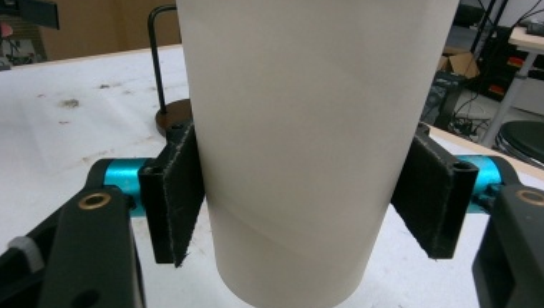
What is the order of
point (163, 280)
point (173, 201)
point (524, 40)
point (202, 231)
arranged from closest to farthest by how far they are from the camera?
point (173, 201) < point (163, 280) < point (202, 231) < point (524, 40)

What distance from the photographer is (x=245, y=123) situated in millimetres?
64

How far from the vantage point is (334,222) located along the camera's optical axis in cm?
7.8

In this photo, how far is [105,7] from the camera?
5.547 feet

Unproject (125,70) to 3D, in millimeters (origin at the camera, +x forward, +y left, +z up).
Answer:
(527, 250, 142)

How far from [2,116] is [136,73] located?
0.201 meters

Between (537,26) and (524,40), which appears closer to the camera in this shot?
(524,40)

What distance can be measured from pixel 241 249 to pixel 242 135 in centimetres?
4.0

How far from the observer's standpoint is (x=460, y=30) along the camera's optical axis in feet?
9.241

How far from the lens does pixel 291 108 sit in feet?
0.193

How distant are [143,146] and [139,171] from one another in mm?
283

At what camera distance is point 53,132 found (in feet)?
1.133

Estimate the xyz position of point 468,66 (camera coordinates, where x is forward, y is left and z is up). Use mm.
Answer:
(2417, -1526, 678)

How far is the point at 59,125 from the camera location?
36.0cm

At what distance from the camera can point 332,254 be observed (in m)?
0.086

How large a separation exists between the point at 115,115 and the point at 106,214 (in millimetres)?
373

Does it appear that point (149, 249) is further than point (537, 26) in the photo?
No

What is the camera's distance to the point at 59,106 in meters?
0.398

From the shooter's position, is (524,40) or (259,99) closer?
(259,99)

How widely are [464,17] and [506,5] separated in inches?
12.68

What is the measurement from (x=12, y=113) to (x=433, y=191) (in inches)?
18.35

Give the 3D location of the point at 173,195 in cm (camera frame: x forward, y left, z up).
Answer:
(7.6, 2.4, -1.0)

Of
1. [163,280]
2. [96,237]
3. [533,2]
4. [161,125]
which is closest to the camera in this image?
[96,237]
